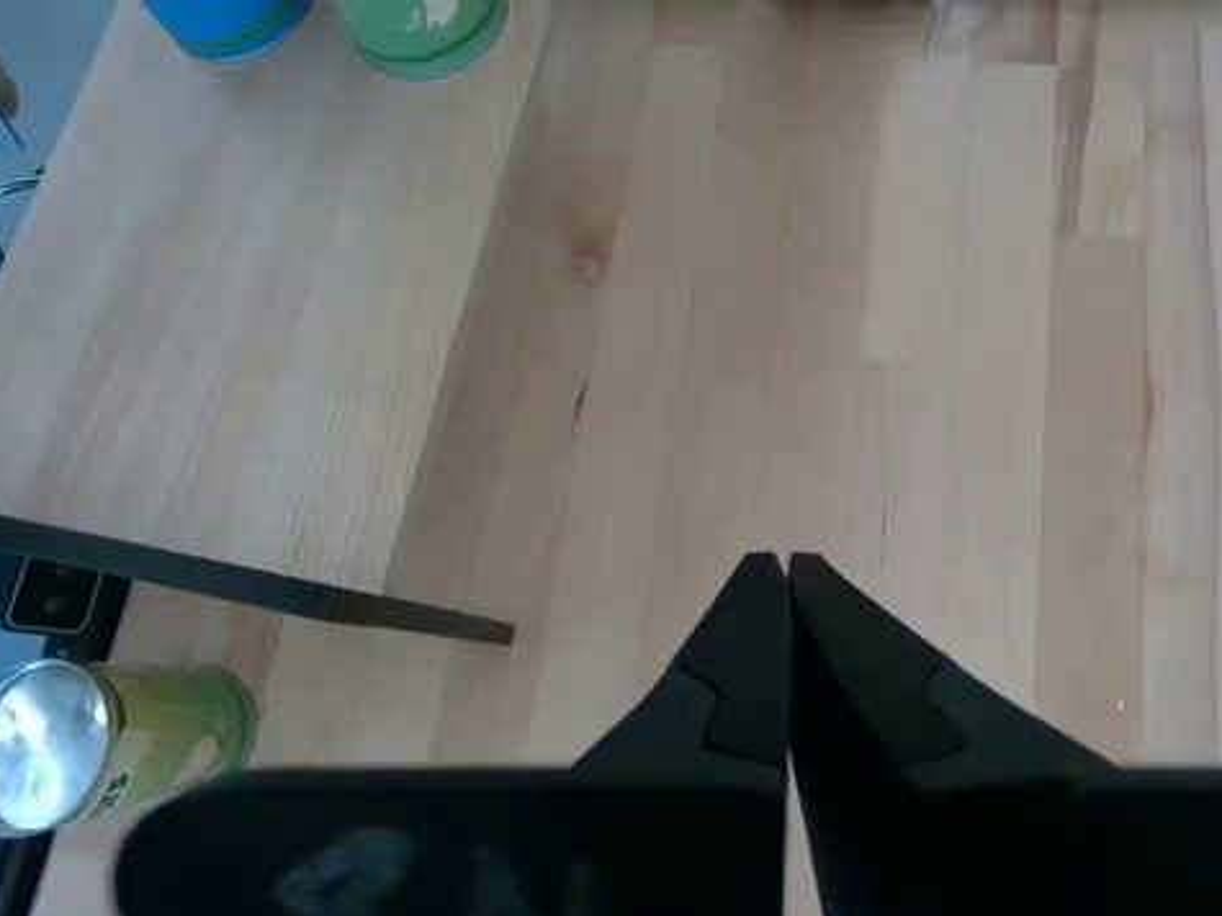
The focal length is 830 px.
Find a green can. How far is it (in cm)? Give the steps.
Location: (441, 39)
Edge pixels: (356, 39), (495, 39)
Size in the image = 495 - 356 = 139 px
True size: about 5.3 cm
Distance from the camera = focal length * true size / size in the image = 830 * 5.3 / 139 = 31.6 cm
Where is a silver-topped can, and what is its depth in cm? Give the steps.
Location: (86, 737)
Edge pixels: (81, 664), (118, 806)
Size in the image = sqrt((118 - 81)^2 + (806 - 664)^2) = 147 px
True size: about 6.1 cm
Distance from the camera = focal length * true size / size in the image = 830 * 6.1 / 147 = 34.4 cm
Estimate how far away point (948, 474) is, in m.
0.414
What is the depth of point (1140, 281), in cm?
43.0
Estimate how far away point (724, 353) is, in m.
0.444
